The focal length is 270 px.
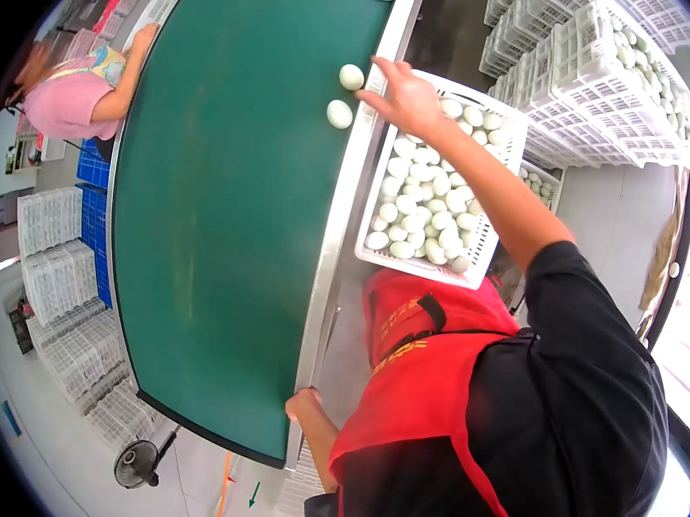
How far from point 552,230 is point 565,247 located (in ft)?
0.137

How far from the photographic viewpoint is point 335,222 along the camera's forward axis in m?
0.496

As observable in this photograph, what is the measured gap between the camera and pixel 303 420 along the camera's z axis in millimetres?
505

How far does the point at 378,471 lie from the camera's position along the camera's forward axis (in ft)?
0.620

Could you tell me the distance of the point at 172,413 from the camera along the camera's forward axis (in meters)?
0.727

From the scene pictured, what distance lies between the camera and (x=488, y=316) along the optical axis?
42.0 centimetres

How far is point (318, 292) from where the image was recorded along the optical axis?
0.533 meters

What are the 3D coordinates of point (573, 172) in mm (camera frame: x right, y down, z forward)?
(1049, -418, 841)

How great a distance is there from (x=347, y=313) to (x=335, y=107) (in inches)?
49.88

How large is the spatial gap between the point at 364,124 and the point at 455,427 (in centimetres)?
47.8

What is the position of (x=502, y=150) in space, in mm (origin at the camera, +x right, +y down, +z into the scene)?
(419, -300, 582)

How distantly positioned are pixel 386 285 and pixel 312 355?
0.257 m

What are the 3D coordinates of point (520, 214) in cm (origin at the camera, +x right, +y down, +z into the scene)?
(23.5, -6.2, 29.7)

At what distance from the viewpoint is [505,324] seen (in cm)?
39.9

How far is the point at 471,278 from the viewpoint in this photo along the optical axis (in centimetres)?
60.1

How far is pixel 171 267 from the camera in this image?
1.919ft
